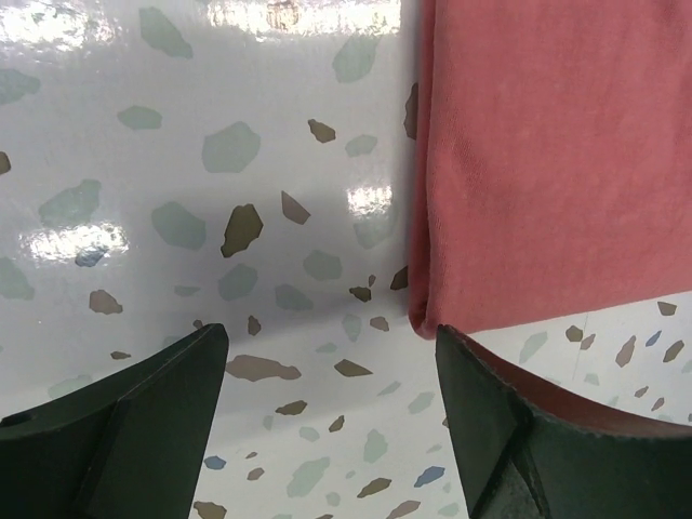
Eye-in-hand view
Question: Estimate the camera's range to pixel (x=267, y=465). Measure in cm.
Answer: 19.3

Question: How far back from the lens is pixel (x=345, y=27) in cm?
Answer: 13.0

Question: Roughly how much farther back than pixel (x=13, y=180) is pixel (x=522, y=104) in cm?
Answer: 3.4

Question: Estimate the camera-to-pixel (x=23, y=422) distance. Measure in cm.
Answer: 6.9

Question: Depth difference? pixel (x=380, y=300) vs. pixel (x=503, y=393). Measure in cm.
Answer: 8.8

